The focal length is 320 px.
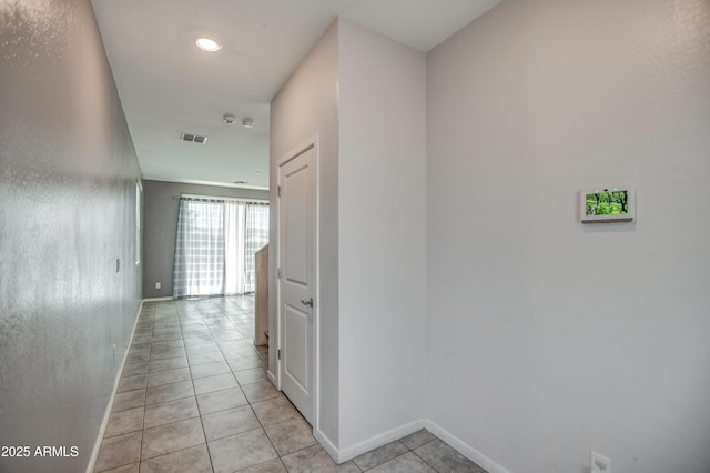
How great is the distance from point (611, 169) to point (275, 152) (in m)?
2.52

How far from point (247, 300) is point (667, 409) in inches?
279

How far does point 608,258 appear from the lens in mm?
1438

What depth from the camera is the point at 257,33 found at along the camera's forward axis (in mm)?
2176

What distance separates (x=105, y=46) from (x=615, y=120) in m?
3.16

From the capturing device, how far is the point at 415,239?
2311mm

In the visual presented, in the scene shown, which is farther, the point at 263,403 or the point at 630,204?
the point at 263,403

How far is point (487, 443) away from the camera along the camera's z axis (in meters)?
1.92

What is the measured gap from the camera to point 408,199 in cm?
229

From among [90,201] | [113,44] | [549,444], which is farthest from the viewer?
[113,44]

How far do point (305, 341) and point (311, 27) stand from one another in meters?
2.18

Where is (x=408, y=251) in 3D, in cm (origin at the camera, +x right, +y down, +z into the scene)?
(38, 11, 228)

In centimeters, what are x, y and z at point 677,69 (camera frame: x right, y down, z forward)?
(126, -65, 126)

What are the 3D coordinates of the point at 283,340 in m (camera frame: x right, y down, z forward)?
(-0.62, 0.90, 2.81)

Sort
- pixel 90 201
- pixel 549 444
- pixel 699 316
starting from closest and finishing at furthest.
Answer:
pixel 699 316
pixel 549 444
pixel 90 201

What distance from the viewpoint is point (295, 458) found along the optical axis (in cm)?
202

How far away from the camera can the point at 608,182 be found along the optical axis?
1.44 meters

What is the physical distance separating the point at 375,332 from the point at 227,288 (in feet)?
21.3

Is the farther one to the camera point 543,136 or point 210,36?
point 210,36

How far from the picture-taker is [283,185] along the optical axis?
2.83m

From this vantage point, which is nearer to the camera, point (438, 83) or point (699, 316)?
point (699, 316)

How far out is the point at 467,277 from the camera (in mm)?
2068

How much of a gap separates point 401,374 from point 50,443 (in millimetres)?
1803
